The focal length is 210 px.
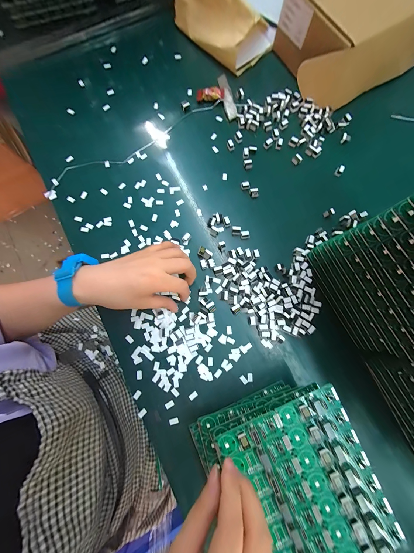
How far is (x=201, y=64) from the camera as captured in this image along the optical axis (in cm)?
40.5

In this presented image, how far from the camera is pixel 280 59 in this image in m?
0.401

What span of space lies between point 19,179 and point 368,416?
50.94 inches

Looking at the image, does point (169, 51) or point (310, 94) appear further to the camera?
point (169, 51)

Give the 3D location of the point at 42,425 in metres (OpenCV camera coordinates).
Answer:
(-0.148, 0.133, 0.189)

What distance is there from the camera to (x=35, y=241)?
113.4 cm

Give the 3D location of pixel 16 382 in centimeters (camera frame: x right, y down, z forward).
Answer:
(-18.4, 10.2, 20.3)

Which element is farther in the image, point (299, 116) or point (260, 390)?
point (299, 116)

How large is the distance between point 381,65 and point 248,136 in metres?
0.231

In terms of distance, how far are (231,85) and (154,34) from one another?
7.99 inches

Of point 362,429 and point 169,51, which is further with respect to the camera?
point 169,51

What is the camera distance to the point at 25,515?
17.1 cm

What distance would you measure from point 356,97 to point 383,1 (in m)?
0.252

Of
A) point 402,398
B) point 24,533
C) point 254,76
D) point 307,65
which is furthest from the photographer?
point 254,76

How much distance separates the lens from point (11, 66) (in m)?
0.388

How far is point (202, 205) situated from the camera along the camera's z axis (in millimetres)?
342

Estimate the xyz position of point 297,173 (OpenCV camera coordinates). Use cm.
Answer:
(15.7, -17.8, 36.4)

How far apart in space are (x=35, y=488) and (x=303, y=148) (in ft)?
1.777

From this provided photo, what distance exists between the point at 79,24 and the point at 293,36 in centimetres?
38.5

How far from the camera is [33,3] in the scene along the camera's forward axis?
1.203 feet

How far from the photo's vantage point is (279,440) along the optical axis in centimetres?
21.4

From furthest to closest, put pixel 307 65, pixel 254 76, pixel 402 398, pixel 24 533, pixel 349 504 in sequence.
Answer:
pixel 254 76, pixel 307 65, pixel 402 398, pixel 349 504, pixel 24 533

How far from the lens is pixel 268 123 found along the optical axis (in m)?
0.366
